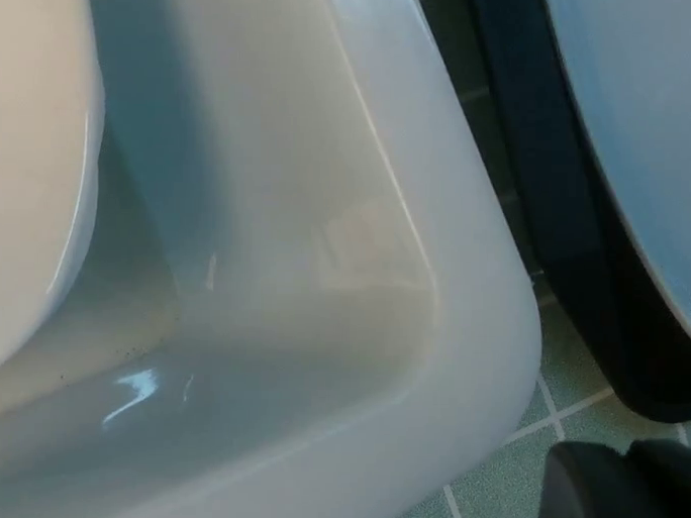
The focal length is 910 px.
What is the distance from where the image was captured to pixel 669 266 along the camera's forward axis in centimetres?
34.8

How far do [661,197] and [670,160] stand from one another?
0.63 inches

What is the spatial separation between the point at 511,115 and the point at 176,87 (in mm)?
124

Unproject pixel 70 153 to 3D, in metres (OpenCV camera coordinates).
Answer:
(-0.060, -0.023, 0.196)

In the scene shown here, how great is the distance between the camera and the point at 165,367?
0.28 meters

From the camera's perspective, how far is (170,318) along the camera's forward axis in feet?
0.95

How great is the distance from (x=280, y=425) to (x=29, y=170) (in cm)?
8.6

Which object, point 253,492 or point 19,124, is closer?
point 253,492

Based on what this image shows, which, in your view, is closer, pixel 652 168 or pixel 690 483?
pixel 690 483

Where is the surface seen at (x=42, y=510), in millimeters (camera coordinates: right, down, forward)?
(-51, 43, 151)

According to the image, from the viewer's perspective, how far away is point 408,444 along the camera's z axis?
15.9 cm

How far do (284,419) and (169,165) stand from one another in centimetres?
11.9

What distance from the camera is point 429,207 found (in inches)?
6.54

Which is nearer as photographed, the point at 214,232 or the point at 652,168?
the point at 214,232

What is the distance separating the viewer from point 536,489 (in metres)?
0.33

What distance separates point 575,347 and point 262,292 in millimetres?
150

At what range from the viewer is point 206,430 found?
0.18m

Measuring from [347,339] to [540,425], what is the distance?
16.4 cm

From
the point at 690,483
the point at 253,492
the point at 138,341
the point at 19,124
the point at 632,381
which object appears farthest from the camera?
the point at 632,381

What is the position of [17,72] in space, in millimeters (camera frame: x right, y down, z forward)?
(-73, -42, 200)

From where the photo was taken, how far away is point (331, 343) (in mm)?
193

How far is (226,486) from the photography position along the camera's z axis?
0.15 meters

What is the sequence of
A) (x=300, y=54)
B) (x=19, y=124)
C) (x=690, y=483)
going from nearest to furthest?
(x=690, y=483) → (x=300, y=54) → (x=19, y=124)
